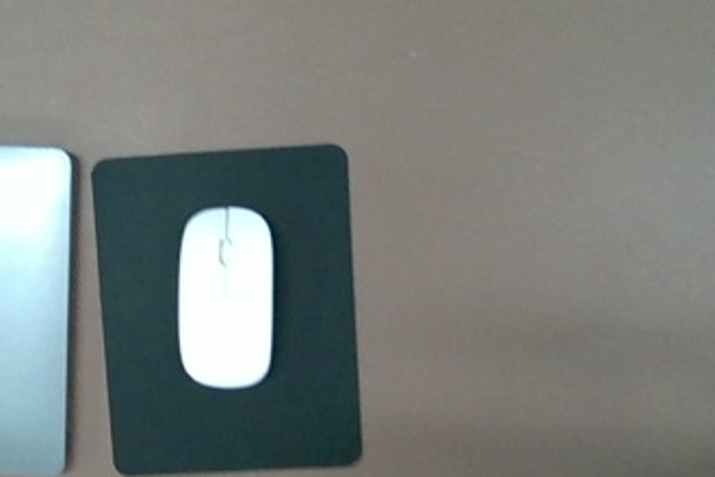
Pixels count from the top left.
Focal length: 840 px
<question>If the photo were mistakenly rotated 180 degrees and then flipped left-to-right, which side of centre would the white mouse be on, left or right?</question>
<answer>left</answer>
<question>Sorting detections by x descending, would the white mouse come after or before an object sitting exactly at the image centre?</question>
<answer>after</answer>
